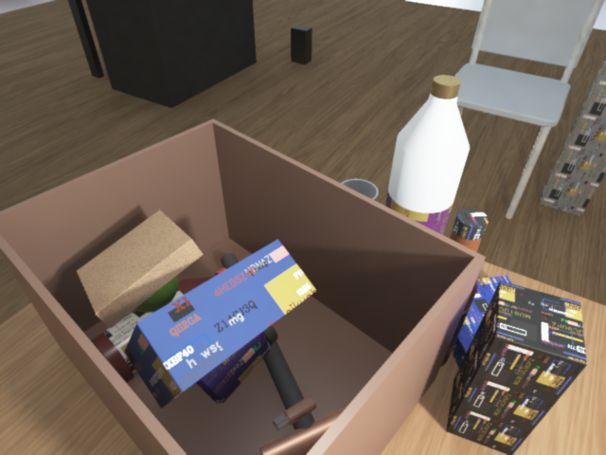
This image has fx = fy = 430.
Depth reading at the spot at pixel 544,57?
Maybe 177.0 cm.
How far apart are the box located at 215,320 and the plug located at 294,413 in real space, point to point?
Close to 16.9 cm.
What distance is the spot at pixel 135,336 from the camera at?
I'd say 36.5 cm.
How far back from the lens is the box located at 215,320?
I'd say 37.7 cm.
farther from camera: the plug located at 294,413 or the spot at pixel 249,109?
The spot at pixel 249,109 is the farther one.
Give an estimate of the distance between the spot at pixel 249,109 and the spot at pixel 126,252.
They're about 224.6 cm apart.
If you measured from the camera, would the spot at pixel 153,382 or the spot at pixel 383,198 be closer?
The spot at pixel 153,382 is closest.
